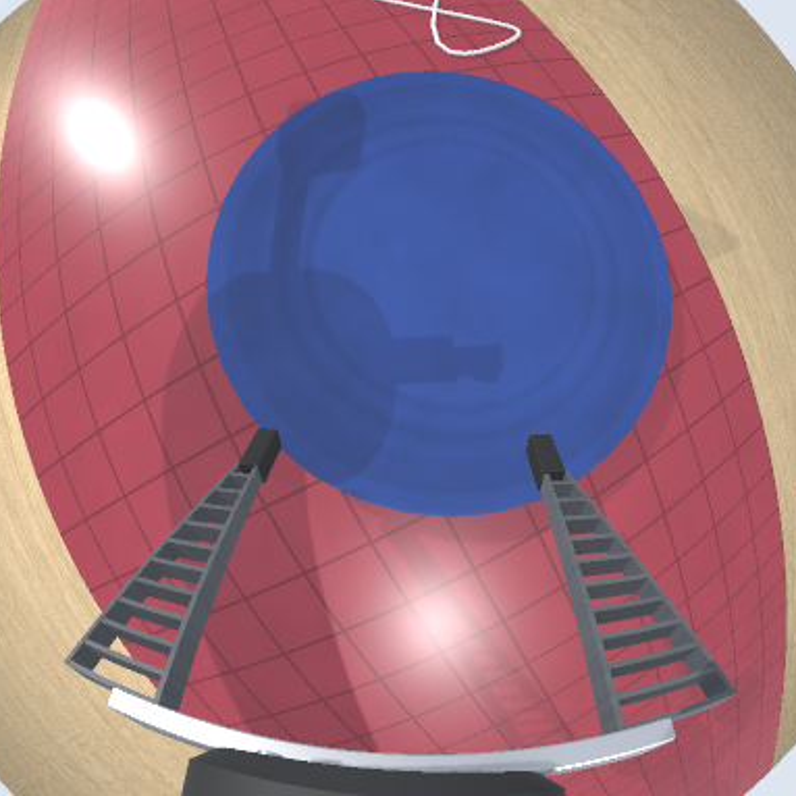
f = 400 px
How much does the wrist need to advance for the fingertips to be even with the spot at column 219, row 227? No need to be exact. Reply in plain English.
The forward distance from the fingertips along the approach axis to the spot at column 219, row 227 is 0.07 m.
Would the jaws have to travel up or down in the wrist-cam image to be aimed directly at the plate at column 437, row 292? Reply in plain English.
In the wrist camera image, pointing straight at the plate requires the gripper to move up.
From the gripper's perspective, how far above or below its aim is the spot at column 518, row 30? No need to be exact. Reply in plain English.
Seen from the wrist camera, the spot at column 518, row 30 sits off the gripper axis vertically, at 0.24 m up.
